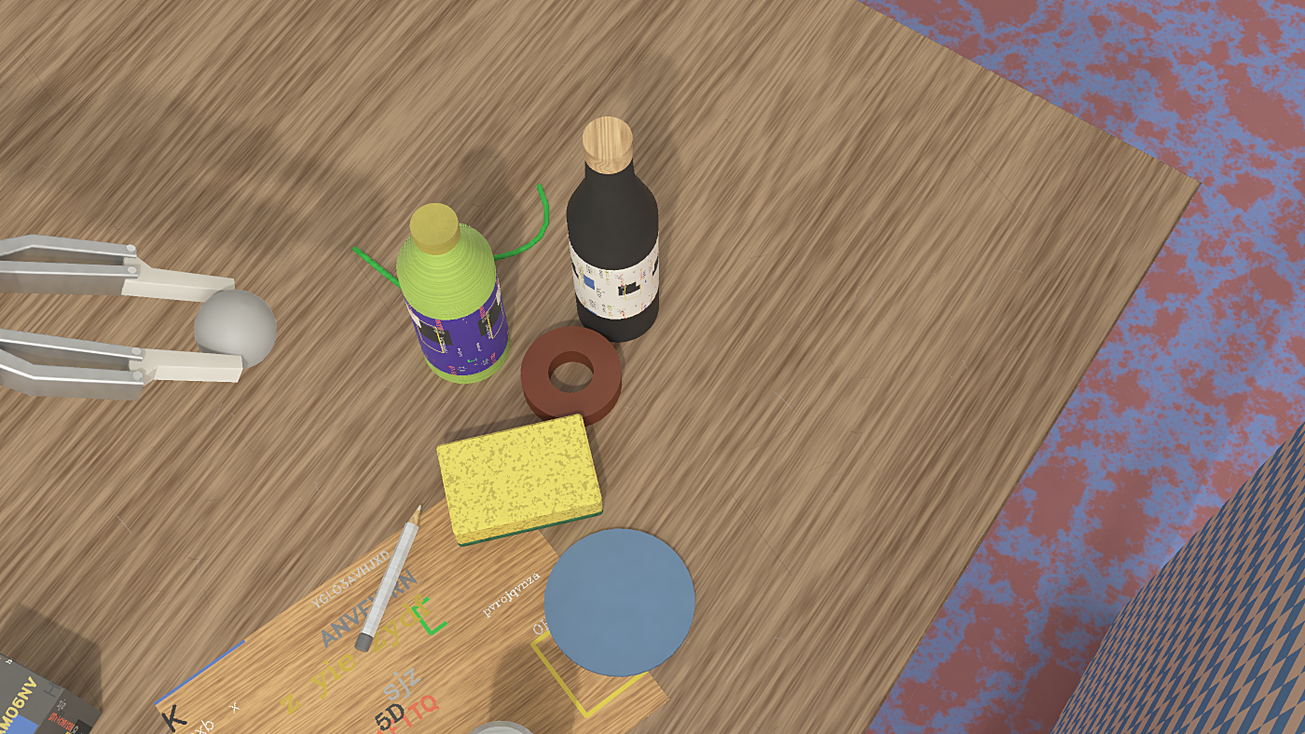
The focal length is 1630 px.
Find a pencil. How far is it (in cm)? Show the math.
Location: (388, 583)
Edge pixels: (360, 651), (419, 505)
Size in the image = √((419 - 360)² + (651 - 505)²) = 157 px
True size ≈ 10.6 cm
Depth = focal length × true size / size in the image = 1630 × 10.6 / 157 = 110.1 cm
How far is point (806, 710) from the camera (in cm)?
107.1
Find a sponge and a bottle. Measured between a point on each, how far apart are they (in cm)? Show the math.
Sponge: pixel (519, 480), depth ≈ 110.3 cm
Bottle: pixel (613, 237), depth ≈ 104.0 cm
Difference in the image plane ≈ 17.2 cm
Depth difference = 110.3 - 104.0 = 6.3 cm
Total distance = √(difference in the image plane² + depth difference²) = √(17.2² + 6.3²) = 18.3 cm
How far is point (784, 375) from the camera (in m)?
1.166
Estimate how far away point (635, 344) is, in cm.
117.7
